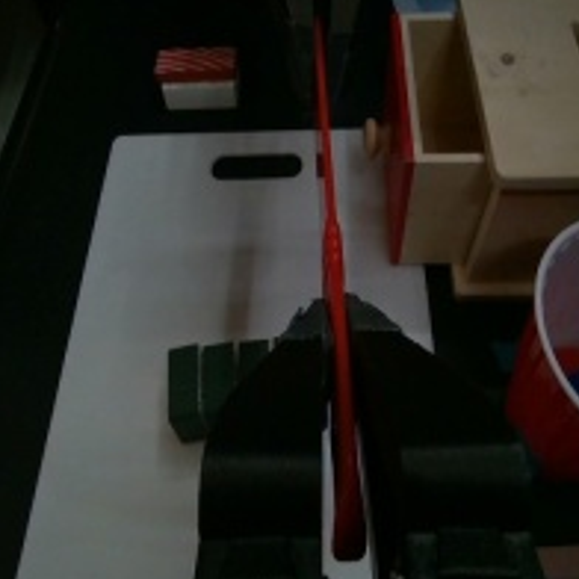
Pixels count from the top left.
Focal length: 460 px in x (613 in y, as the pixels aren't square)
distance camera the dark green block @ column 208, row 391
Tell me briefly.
29.8 centimetres from the camera.
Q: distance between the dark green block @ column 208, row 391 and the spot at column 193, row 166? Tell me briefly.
Roughly 18.2 centimetres.
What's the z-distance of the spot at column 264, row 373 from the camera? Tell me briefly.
Roughly 9.7 centimetres.
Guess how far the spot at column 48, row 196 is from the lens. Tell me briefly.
Maybe 40.9 centimetres.
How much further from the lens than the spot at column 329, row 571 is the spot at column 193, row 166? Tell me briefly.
13.1 centimetres.
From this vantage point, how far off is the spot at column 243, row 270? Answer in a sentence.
Its depth is about 37.3 centimetres.
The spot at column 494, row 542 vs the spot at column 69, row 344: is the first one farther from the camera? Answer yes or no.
No
